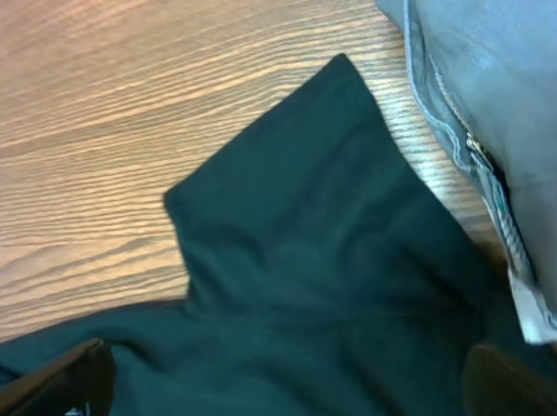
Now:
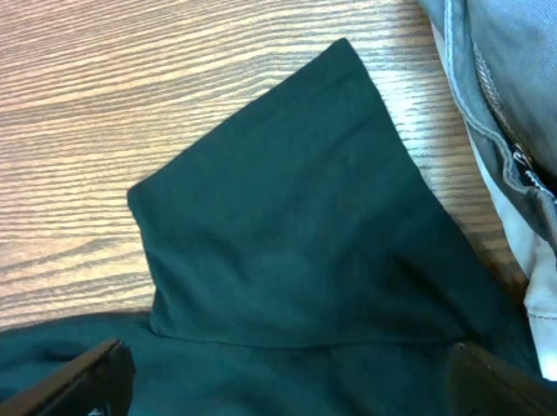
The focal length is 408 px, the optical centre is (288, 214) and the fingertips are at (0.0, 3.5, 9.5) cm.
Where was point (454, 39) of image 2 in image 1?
[414, 52]
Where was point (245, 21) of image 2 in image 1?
[257, 44]
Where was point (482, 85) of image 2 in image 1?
[439, 87]
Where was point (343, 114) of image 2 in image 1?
[343, 119]
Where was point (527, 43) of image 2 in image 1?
[461, 53]
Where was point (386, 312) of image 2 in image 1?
[389, 291]
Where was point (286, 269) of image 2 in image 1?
[299, 256]
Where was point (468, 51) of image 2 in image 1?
[427, 60]
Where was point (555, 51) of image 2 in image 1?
[479, 59]
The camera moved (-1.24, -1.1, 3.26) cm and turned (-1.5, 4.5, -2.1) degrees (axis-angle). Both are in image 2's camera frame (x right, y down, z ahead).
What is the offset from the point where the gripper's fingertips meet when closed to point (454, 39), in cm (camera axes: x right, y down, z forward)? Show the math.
Same point in image 1: (414, 52)
Lens distortion: small
Corrected for the turn = (414, 52) rotated by (1.5, -4.5, 2.1) degrees = (387, 47)
Shift in x = 387 - 454 = -67 px
Pixels from centre = 387 - 288 = 99 px
Depth = (focal length * move right - pixels from centre * move ahead) / shift = (408 * (-1.24) - 99 * 3.26) / (-67) = (-505.92 - 322.74) / (-67) = -828.66 / (-67) = 12.4 cm
Right of the camera = (x - centre x) * depth / focal length = (454 - 288) * 12.4 / 408 = 5.0 cm
Down from the camera = (y - centre y) * depth / focal length = (39 - 214) * 12.4 / 408 = -5.3 cm
Offset = (right, down, depth) - fingertips = (5.0, -5.3, 12.4) - (0.0, 3.5, 9.5) = (5.0, -8.8, 2.9) cm
Would closing now pinch that exact spot? no
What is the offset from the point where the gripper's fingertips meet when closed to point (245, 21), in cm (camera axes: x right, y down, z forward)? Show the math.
Same point in image 1: (257, 44)
Lens distortion: small
Corrected for the turn = (257, 44) rotated by (1.5, -4.5, 2.1) degrees = (231, 28)
Shift in x = 231 - 245 = -14 px
Pixels from centre = 231 - 288 = -57 px
Depth = (focal length * move right - pixels from centre * move ahead) / shift = (408 * (-1.24) - (-57) * 3.26) / (-14) = (-505.92 - (-185.82)) / (-14) = -320.1 / (-14) = 22.9 cm
Right of the camera = (x - centre x) * depth / focal length = (245 - 288) * 22.9 / 408 = -2.4 cm
Down from the camera = (y - centre y) * depth / focal length = (21 - 214) * 22.9 / 408 = -10.8 cm
Offset = (right, down, depth) - fingertips = (-2.4, -10.8, 22.9) - (0.0, 3.5, 9.5) = (-2.4, -14.3, 13.4) cm
Would closing now pinch that exact spot? no
